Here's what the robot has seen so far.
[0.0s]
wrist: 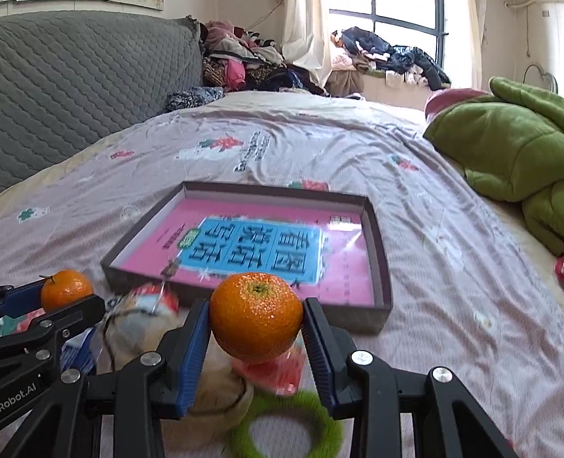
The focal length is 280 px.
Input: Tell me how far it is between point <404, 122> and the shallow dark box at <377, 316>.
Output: approx. 111.7 cm
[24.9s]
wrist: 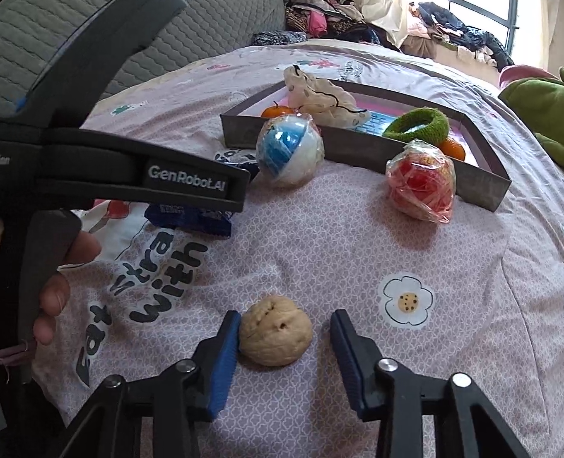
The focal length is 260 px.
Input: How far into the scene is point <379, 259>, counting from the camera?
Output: approx. 14.2 cm
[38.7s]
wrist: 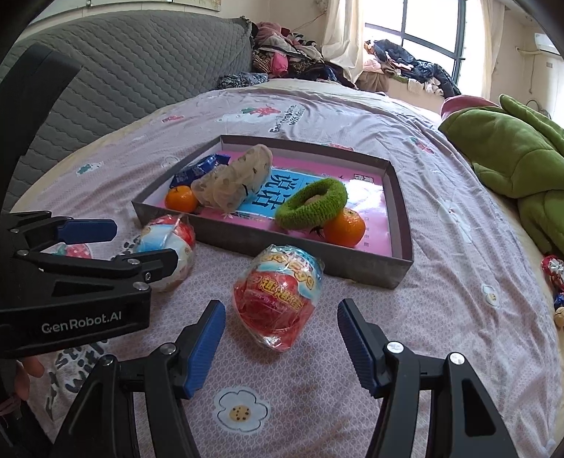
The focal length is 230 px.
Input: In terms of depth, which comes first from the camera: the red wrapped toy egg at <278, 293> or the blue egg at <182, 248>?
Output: the red wrapped toy egg
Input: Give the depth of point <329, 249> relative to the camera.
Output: approx. 17.7 cm
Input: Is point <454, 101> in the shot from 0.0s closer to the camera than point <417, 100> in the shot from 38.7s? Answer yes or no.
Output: yes
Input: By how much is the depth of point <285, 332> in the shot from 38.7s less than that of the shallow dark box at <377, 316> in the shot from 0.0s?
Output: 10.5 cm
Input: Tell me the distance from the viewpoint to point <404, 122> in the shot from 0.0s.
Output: approx. 108.3 cm
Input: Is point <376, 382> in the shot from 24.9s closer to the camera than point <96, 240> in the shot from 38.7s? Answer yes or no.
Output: yes
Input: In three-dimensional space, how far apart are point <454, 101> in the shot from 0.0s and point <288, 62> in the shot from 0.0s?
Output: approx. 178.2 cm
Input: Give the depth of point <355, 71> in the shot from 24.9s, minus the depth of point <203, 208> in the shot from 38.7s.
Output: 26.6 cm
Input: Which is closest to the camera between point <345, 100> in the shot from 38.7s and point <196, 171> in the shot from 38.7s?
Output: point <196, 171> in the shot from 38.7s
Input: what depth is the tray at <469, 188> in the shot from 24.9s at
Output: approx. 18.7 cm
